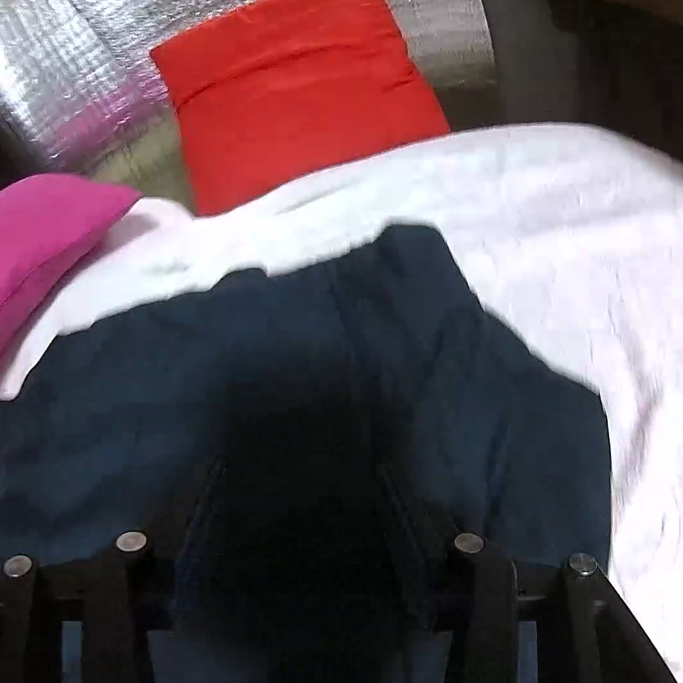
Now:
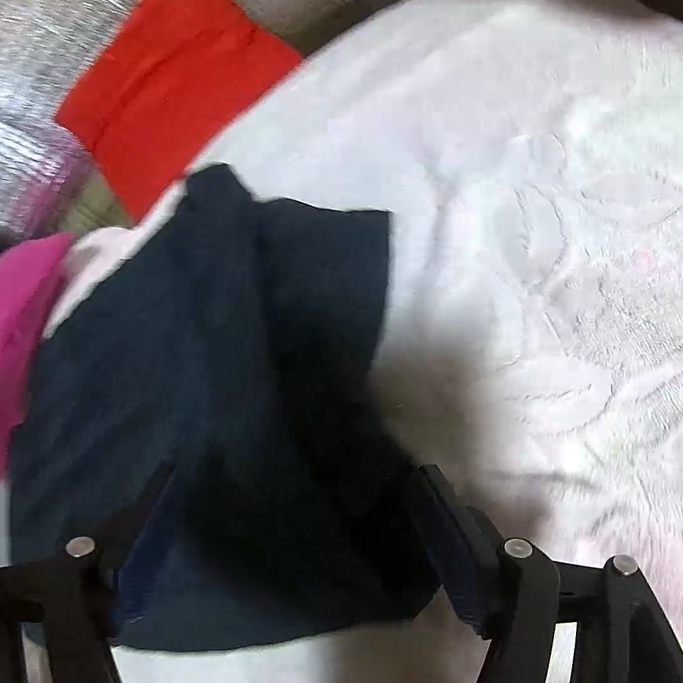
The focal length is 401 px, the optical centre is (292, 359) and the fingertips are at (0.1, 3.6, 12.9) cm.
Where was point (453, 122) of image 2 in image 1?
[647, 313]
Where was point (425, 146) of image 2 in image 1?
[624, 326]
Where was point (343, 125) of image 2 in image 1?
[534, 250]
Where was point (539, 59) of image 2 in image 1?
out of view
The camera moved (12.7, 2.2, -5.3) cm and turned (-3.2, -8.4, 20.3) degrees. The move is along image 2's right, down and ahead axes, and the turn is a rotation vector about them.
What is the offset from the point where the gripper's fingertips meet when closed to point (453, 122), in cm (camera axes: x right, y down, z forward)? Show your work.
Match in image 1: (647, 313)
Lens distortion: too large to triangulate
Depth ≈ 18.7 cm
Right of the camera ≈ 9.2 cm
Down from the camera ≈ -13.6 cm
Offset = (right, down, depth) - fingertips = (9.2, -13.6, 18.7) - (0.1, 3.6, 12.9) = (9.1, -17.2, 5.8) cm
Would the fingertips close on that exact spot? no
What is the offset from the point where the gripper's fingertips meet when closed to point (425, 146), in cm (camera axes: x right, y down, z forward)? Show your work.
Match in image 1: (624, 326)
Lens distortion: too large to triangulate
Depth ≈ 19.9 cm
Right of the camera ≈ 7.7 cm
Down from the camera ≈ -12.3 cm
Offset = (right, down, depth) - fingertips = (7.7, -12.3, 19.9) - (0.1, 3.6, 12.9) = (7.6, -15.9, 7.0) cm
Would the fingertips close on that exact spot? no
